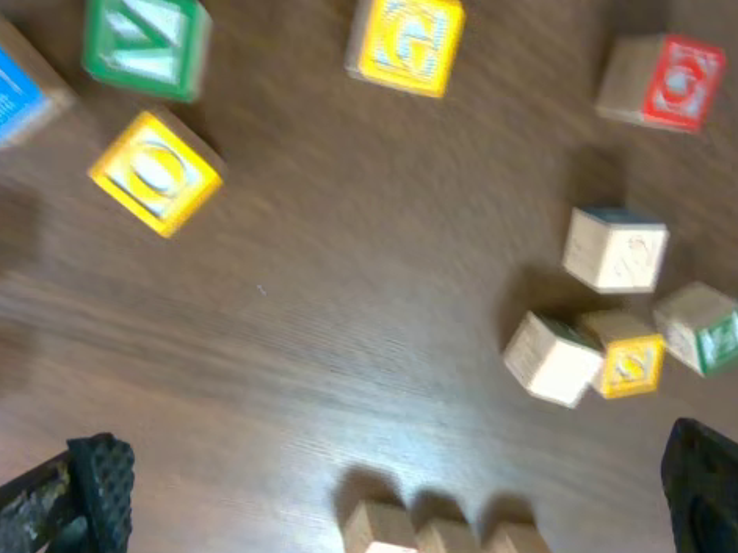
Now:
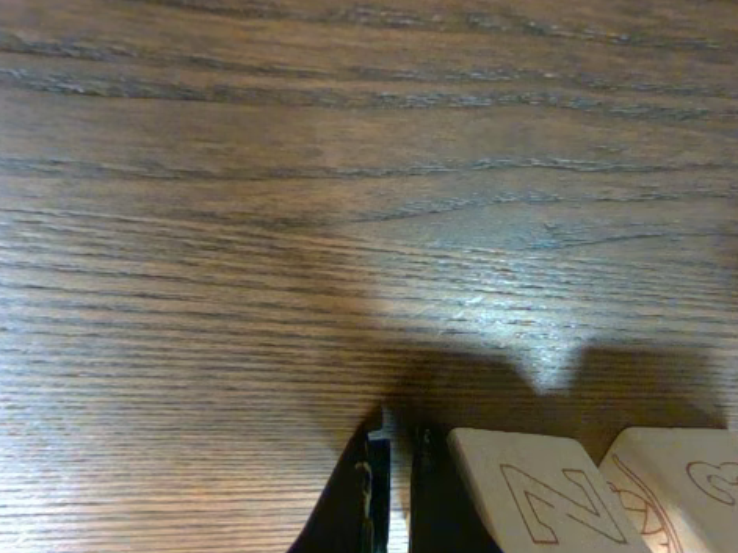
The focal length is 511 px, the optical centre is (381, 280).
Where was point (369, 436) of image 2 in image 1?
on the gripper
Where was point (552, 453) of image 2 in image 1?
[408, 520]
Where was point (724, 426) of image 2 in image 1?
[468, 526]
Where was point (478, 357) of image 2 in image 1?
[393, 483]
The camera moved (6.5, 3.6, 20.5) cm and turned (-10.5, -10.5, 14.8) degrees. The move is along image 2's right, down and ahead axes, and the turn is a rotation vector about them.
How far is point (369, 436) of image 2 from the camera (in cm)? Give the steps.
Match in image 1: it moves with the camera, so can't triangulate
Depth by eye ≈ 9.1 cm
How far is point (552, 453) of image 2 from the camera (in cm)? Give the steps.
Match in image 1: (408, 520)
Lens distortion: small
Corrected for the turn = (408, 520) rotated by (10.5, 10.5, -14.8) degrees = (546, 395)
Shift in y = 395 − 453 = -58 px
Pixels from centre = 395 − 280 = 115 px
Depth = (focal length × move down − pixels from centre × move ahead) ÷ shift = (511 × 3.6 − 115 × 20.5) ÷ (-58) = (1839.6 − 2357.5) ÷ (-58) = -517.9 ÷ (-58) = 8.9 cm
